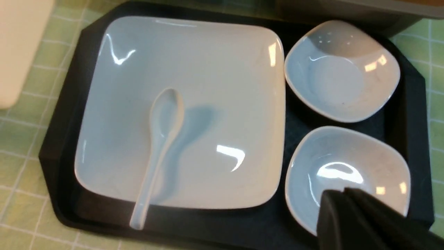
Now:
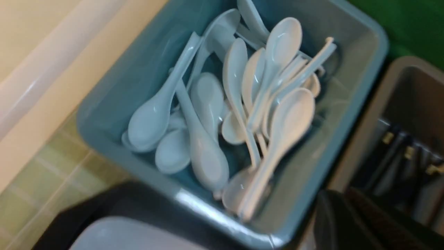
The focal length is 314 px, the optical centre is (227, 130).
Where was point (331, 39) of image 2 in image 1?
out of view
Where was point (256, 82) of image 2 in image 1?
out of view
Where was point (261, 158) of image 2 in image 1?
out of view
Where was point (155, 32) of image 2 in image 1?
out of view
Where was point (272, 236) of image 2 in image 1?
out of view
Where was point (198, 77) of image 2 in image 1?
out of view
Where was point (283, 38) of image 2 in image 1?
out of view
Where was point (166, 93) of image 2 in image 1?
out of view
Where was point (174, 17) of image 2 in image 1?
out of view
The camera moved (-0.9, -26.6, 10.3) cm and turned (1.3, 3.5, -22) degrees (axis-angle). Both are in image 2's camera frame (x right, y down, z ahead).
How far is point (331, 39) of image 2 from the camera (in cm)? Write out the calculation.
In image 1: out of view, so can't triangulate
Depth ≈ 35.6 cm
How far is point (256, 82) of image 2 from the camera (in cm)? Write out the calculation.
In image 1: out of view, so can't triangulate
Depth ≈ 32.5 cm
